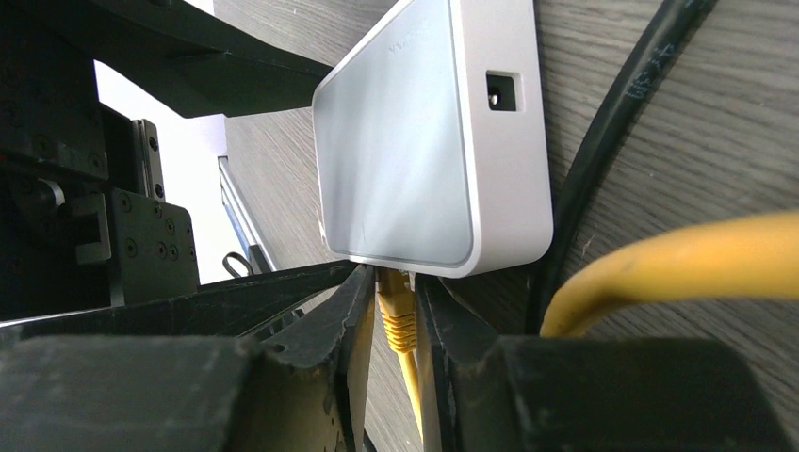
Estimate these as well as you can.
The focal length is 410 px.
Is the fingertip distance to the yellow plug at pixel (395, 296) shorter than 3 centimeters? yep
